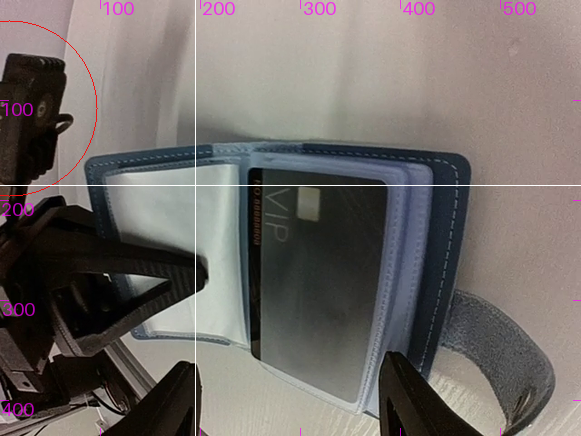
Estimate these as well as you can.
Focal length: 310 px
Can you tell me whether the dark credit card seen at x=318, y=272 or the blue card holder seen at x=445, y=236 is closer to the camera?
the blue card holder
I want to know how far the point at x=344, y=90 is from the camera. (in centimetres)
around 9.8 centimeters
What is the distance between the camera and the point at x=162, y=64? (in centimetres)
around 16.4 centimeters
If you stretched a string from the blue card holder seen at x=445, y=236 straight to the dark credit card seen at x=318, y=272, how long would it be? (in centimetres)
around 4.2 centimeters
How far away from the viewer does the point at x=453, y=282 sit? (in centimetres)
around 8.0 centimeters
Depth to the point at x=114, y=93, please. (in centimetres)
around 21.5 centimeters
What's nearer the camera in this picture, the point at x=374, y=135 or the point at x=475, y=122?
the point at x=475, y=122
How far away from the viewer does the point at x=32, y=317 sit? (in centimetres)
around 9.8 centimeters
